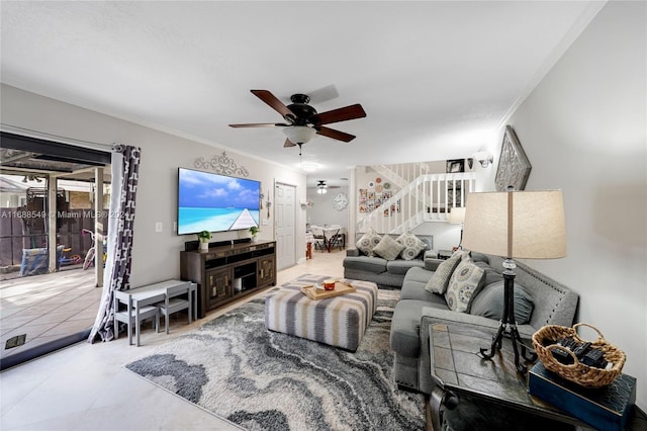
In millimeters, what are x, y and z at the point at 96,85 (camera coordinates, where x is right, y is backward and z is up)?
(-1913, -2115, 1095)

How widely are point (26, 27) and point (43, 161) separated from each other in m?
1.48

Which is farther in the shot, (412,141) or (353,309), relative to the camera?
(412,141)

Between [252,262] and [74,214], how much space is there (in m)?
2.16

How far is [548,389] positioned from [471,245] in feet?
1.85

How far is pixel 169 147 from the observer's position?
326 centimetres

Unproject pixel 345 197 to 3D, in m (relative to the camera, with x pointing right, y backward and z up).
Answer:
(0.85, -9.86, 0.70)

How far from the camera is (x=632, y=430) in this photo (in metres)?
0.80

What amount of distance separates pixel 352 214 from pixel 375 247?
1292mm

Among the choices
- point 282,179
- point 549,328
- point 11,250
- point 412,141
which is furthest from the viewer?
point 282,179

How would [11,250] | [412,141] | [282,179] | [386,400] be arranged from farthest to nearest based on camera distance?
[282,179] > [412,141] > [11,250] > [386,400]

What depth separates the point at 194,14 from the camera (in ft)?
4.46

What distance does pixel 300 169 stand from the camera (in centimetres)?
609

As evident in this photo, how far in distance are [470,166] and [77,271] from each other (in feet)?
22.8

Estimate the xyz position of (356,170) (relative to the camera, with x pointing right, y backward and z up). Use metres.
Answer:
(0.77, -5.91, 1.06)

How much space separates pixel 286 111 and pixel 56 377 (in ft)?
9.20

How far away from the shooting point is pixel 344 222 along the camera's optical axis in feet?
32.6

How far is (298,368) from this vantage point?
2.08 m

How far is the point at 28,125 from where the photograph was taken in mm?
2172

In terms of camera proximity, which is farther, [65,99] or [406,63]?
[65,99]

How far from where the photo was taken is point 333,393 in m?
1.81

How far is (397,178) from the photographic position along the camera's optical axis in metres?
6.51

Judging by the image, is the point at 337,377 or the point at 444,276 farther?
the point at 444,276
